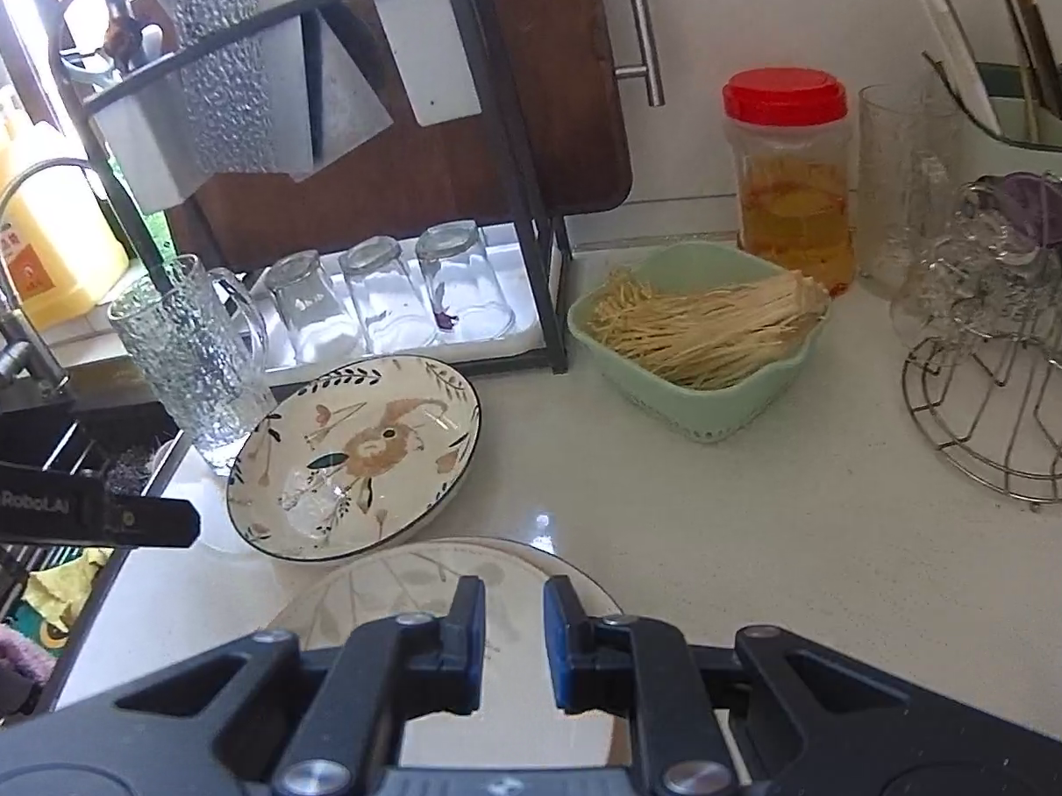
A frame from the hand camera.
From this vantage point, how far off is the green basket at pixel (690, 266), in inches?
17.1 inches
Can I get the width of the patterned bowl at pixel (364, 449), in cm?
18.4 centimeters
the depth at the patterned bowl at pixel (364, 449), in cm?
44.8 centimeters
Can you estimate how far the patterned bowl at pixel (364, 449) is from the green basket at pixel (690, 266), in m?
0.263 meters
